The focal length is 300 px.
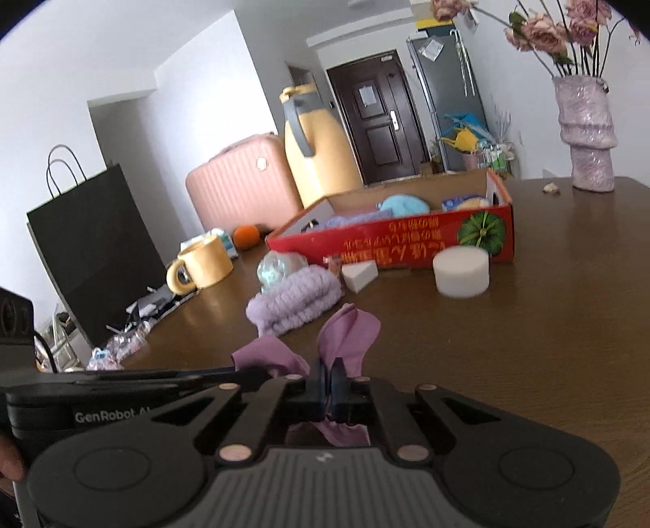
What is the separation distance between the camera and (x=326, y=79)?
3988mm

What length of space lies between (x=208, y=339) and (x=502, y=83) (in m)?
2.221

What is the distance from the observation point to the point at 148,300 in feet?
1.632

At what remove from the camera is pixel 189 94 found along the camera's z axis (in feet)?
8.559

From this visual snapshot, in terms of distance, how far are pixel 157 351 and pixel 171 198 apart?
3791mm

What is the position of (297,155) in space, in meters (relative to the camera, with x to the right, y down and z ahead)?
(-0.057, -0.277, 0.571)

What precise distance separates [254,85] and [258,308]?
9.775ft

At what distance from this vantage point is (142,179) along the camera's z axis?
3.442m

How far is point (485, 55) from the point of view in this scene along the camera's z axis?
4.891 ft

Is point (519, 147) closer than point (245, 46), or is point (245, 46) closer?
point (519, 147)

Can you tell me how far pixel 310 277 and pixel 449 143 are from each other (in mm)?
2765

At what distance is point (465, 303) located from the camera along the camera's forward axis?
27.4 centimetres

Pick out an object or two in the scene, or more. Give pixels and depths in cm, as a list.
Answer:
- white wedge sponge (360, 276): 36.0 cm

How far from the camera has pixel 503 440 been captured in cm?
5.6

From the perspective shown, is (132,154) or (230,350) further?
(132,154)

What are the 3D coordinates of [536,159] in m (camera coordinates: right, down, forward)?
(1.156, -0.727, 1.238)

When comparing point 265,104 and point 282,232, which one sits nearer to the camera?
point 282,232

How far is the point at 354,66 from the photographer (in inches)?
149.19
